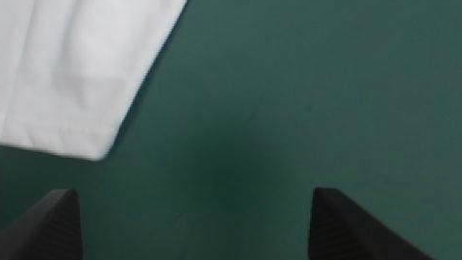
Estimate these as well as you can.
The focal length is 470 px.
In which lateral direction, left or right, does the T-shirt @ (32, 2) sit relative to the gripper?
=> left
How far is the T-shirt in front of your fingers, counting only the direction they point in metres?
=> 0.228 meters
